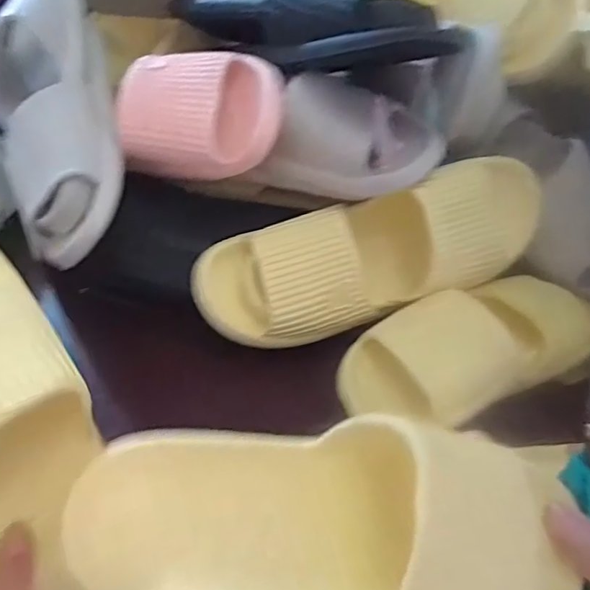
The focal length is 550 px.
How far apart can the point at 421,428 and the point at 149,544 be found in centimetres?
13.6

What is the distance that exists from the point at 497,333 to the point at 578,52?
253 millimetres

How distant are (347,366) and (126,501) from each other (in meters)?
0.237

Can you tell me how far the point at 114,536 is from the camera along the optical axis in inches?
9.42

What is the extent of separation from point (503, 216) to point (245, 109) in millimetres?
237

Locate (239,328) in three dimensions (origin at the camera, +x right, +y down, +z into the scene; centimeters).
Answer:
(-5.1, 3.0, 48.6)

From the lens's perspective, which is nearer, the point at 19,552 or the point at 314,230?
the point at 19,552

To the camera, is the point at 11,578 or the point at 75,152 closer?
the point at 11,578

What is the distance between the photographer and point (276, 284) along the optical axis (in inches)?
18.44

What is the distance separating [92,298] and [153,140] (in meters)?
0.196

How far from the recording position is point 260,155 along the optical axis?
1.424ft

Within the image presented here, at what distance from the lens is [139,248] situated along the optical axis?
52.8 cm

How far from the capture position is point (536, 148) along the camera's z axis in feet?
1.715

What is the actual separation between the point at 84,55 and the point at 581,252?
1.564ft

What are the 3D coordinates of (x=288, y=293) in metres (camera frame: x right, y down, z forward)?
(-0.007, 0.000, 0.468)

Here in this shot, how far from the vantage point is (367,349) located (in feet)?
1.470

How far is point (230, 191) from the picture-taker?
53.8 centimetres

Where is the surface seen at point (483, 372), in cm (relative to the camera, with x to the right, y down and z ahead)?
(14.9, 6.3, 45.1)

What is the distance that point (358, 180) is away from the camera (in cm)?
45.5

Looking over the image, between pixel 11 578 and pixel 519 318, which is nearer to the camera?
pixel 11 578

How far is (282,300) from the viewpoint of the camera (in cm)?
46.8
